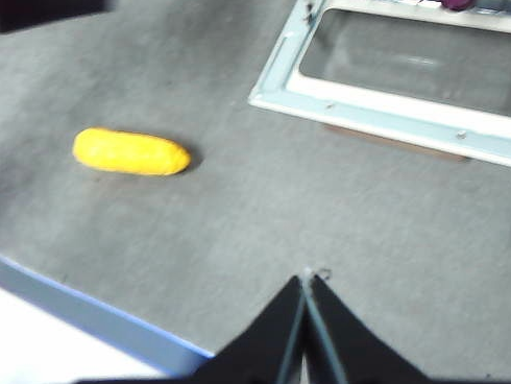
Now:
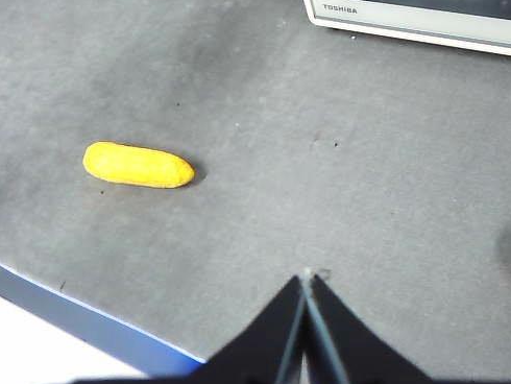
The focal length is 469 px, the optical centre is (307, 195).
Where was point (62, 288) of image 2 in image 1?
[64, 281]
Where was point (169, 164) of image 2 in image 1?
[163, 151]
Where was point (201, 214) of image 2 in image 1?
[200, 202]
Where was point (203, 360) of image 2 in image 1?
[210, 354]
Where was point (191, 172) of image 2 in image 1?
[186, 158]
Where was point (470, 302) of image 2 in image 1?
[485, 291]
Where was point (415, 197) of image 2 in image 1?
[425, 178]
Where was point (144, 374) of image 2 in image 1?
[151, 369]
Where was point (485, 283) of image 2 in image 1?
[500, 270]
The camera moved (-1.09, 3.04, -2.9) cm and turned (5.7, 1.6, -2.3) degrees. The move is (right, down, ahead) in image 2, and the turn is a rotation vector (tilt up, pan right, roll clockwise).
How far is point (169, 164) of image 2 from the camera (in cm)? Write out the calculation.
Match in image 1: (163, 151)
Lens distortion: small
Corrected for the turn = (163, 151) rotated by (-5.7, -1.6, 2.3) degrees = (150, 192)
Parallax in y = 192 - 164 = 28 px
Pixels from centre = 192 - 195 = -3 px
Depth = (focal length · move down - pixels from centre · move ahead) / parallax = (469 · 3.04 - (-3) · (-2.9)) / 28 = (1425.76 - 8.7) / 28 = 1417.06 / 28 = 50.6 cm
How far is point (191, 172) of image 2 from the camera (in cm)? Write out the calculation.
Match in image 1: (186, 158)
Lens distortion: small
Corrected for the turn = (186, 158) rotated by (-5.7, -1.6, 2.3) degrees = (173, 200)
Parallax in y = 200 - 172 = 28 px
Pixels from centre = 200 - 195 = 5 px
Depth = (focal length · move down - pixels from centre · move ahead) / parallax = (469 · 3.04 - 5 · (-2.9)) / 28 = (1425.76 - (-14.5)) / 28 = 1440.26 / 28 = 51.4 cm
